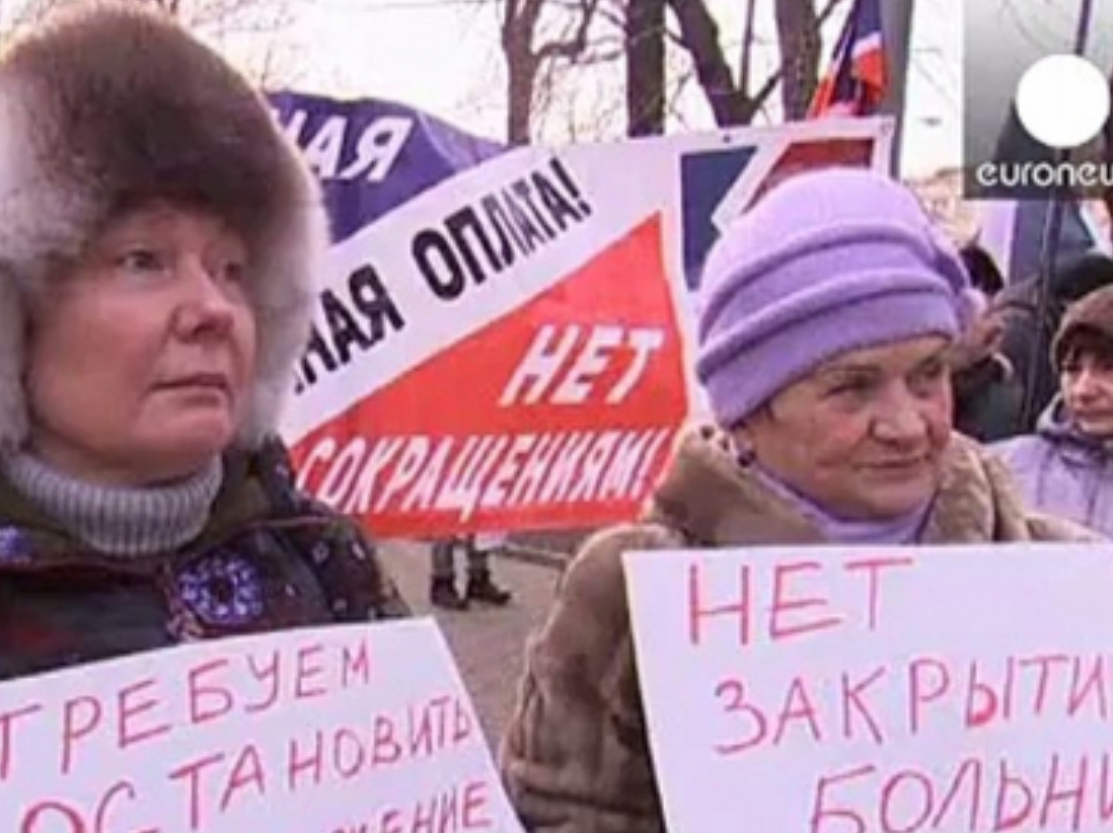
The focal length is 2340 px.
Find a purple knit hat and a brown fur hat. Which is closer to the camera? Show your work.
Purple knit hat: at (822, 284), depth ≈ 195.0 cm
Brown fur hat: at (47, 208), depth ≈ 170.1 cm
Compare the depths: 170.1 < 195.0
Closer: brown fur hat
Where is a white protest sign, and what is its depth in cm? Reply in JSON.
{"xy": [935, 740], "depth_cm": 192.4}
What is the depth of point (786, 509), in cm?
197.2
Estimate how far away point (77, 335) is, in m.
1.731
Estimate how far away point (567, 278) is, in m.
2.490
